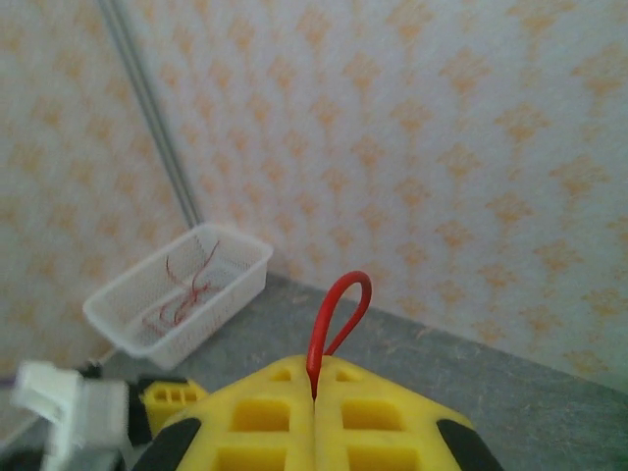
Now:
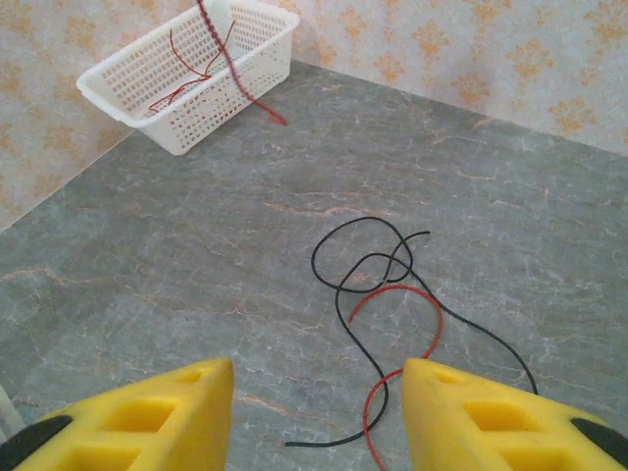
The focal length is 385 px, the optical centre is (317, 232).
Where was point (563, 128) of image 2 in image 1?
[484, 338]
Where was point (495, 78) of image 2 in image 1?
[427, 300]
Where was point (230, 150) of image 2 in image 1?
[215, 363]
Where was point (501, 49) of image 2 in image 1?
[428, 284]
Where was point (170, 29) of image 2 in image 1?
[166, 253]
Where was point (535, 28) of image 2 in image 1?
[448, 274]
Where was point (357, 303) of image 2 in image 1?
out of view
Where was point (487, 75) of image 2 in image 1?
[421, 298]
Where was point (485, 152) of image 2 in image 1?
[428, 361]
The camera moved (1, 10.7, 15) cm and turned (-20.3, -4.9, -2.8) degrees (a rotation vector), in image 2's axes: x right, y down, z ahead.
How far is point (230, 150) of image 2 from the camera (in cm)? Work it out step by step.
In image 1: (215, 363)
Lens distortion: small
Corrected for the turn = (215, 363) rotated by (20.3, 4.9, 2.8) degrees = (251, 217)
Parallax in y = 217 − 150 = 67 px
Pixels from centre = 217 − 232 = -15 px
Depth = (focal length × move down − pixels from centre × move ahead) ÷ parallax = (385 × 10.7 − (-15) × 15) ÷ 67 = (4119.5 − (-225)) ÷ 67 = 4344.5 ÷ 67 = 64.8 cm
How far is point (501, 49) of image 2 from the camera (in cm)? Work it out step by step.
In image 1: (428, 284)
Lens distortion: small
Corrected for the turn = (428, 284) rotated by (20.3, 4.9, 2.8) degrees = (467, 152)
Parallax in y = 152 − 49 = 103 px
Pixels from centre = 152 − 232 = -80 px
Depth = (focal length × move down − pixels from centre × move ahead) ÷ parallax = (385 × 10.7 − (-80) × 15) ÷ 103 = (4119.5 − (-1200)) ÷ 103 = 5319.5 ÷ 103 = 51.6 cm
